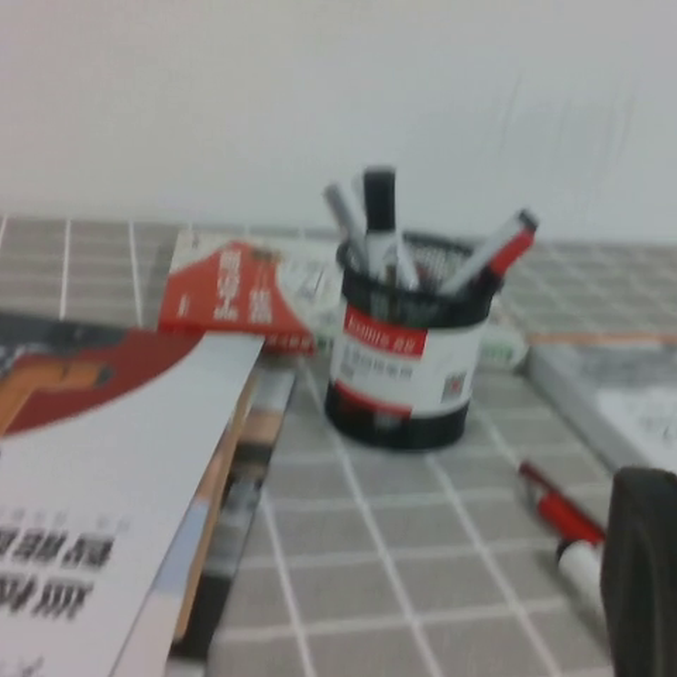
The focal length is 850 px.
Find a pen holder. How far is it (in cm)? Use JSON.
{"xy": [406, 346], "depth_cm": 43.9}
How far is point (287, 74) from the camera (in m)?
0.71
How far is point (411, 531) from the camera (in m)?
0.41
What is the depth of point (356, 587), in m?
0.37
